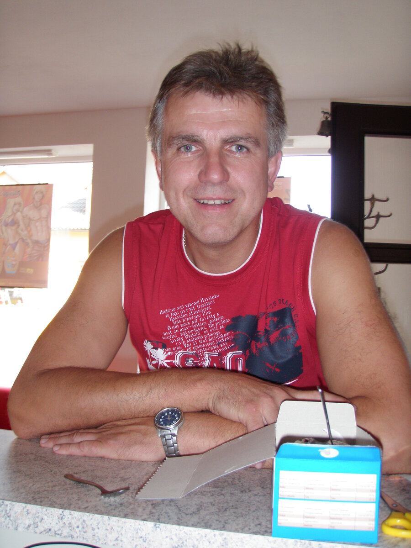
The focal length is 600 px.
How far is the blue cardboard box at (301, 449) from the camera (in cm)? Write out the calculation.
Edge pixels: (137, 493), (378, 508)
Actual size: about 25.0 cm
Size in the image = sqrt((378 - 137)^2 + (508 - 493)^2) = 241 px
Distance = focal length * actual size / size in the image = 600 * 25.0 / 241 = 62.2 cm
